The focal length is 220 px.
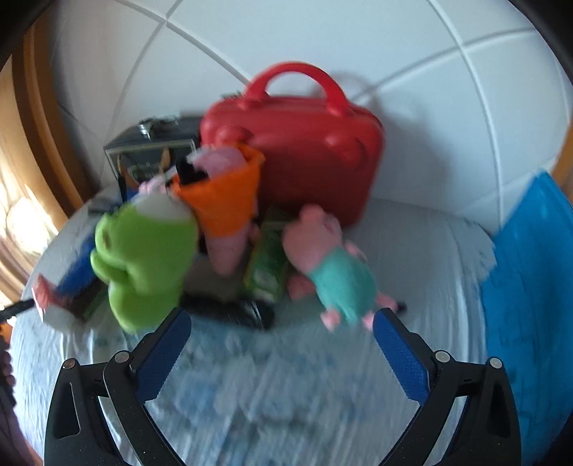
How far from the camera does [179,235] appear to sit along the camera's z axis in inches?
8.71

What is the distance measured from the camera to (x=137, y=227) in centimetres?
18.6

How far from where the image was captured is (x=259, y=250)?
326 millimetres

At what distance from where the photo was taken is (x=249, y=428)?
0.718 feet

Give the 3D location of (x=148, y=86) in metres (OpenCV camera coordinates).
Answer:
(-0.313, -0.370, 0.344)

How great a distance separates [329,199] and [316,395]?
0.30m

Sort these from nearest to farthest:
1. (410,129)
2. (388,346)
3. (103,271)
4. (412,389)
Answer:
(412,389) < (388,346) < (103,271) < (410,129)

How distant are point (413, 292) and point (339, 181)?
244mm

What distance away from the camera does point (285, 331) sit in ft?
1.03

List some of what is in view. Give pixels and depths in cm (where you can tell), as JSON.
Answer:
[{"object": "blue sheet", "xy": [530, 272]}, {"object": "green packet", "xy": [269, 265], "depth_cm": 31.4}, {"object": "orange cup", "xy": [222, 201], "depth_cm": 24.8}, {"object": "red carry case", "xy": [301, 143], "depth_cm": 28.6}, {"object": "green plush", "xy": [143, 262], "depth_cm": 20.3}]

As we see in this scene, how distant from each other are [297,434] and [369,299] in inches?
8.39

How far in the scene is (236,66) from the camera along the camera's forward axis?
322 mm

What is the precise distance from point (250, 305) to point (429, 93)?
520 mm

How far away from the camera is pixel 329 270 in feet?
0.96

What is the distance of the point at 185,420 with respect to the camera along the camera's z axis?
0.21m

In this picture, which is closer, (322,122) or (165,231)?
(165,231)

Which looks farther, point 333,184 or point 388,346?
point 333,184

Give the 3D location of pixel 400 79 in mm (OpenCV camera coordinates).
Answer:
(227, -318, 291)
